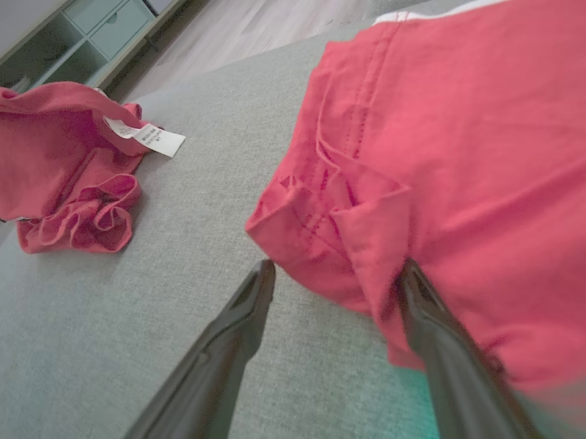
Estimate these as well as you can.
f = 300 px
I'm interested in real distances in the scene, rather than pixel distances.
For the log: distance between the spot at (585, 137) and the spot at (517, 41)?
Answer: 46 millimetres.
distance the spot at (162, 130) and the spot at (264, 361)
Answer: 232 millimetres.
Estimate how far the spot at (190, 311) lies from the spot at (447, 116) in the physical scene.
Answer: 148 millimetres.
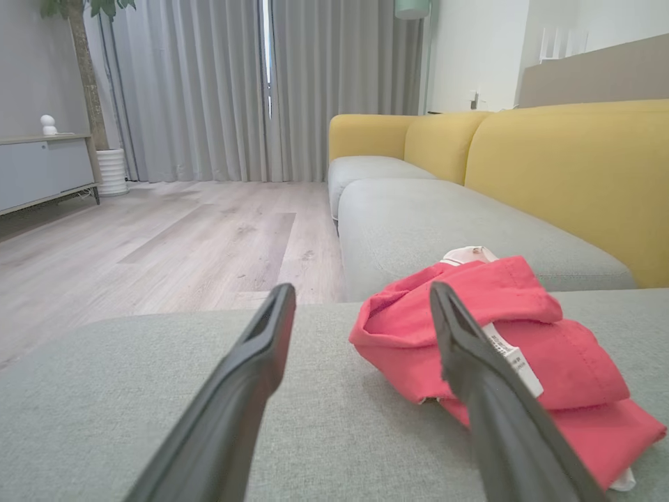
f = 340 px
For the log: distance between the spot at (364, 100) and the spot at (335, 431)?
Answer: 3540 millimetres.
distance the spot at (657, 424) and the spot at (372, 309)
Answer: 213 millimetres.
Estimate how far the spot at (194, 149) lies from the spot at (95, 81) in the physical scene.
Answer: 961 millimetres.
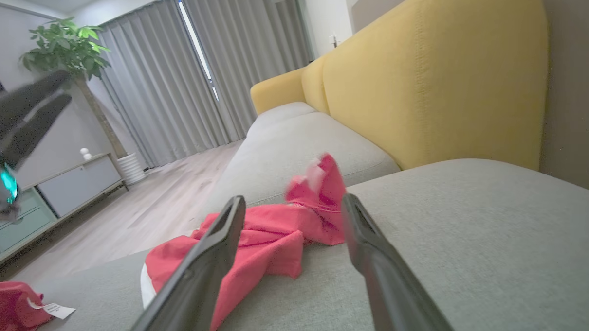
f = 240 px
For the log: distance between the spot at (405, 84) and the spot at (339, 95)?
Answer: 654 millimetres.
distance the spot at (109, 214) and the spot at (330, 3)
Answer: 2593 millimetres.
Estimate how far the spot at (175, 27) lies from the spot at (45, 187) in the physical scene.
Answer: 2458 millimetres.
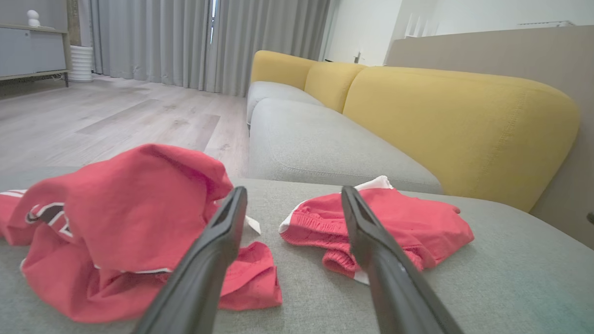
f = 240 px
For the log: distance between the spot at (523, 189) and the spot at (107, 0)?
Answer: 4062 millimetres.
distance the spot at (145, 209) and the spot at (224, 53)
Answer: 3517 millimetres.
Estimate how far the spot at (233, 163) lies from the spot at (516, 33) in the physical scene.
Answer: 1372 millimetres.
